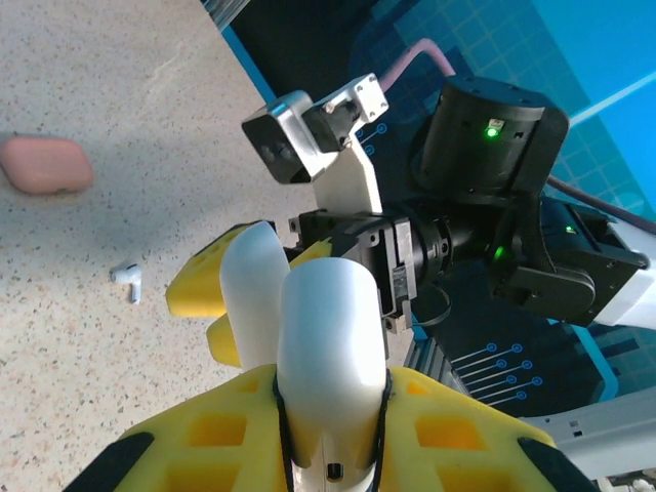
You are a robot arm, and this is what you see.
> Which sits further from the lens, pixel (604,69) or the pink case at pixel (43,164)?
1) the pink case at pixel (43,164) 2) pixel (604,69)
2
> Tell me how far into the scene the white case at pixel (326,338) sits, measured from the camera.
1) 3 inches 2) 5 inches
1
> Can you tell how far pixel (327,289) is from the camera?
1) 3 inches 2) 4 inches
1
> Depth ordering question: pixel (17,185) in front of pixel (445,234) relative to the camera?
1) Yes 2) No
2
> How far does the camera sit from pixel (401,219)?
1) 3 inches 2) 7 inches
2
